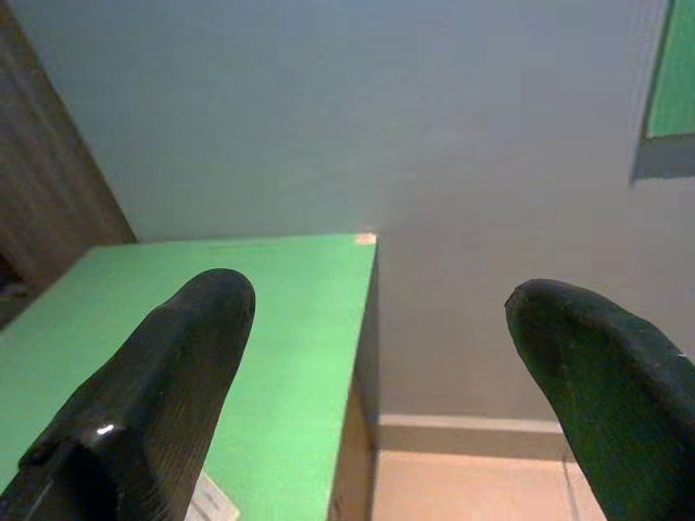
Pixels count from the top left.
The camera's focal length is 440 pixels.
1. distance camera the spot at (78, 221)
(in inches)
About 34.0 in
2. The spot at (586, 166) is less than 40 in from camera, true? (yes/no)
Yes
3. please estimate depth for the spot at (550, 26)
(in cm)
About 41.8 cm
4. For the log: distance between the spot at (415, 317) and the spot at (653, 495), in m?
About 0.630 m
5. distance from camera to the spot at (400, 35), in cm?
About 44.4 cm
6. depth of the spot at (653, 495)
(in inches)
About 2.4 in
